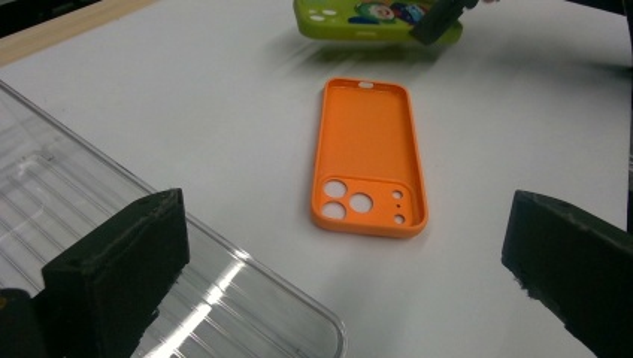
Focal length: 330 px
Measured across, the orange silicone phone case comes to 7.8 cm.
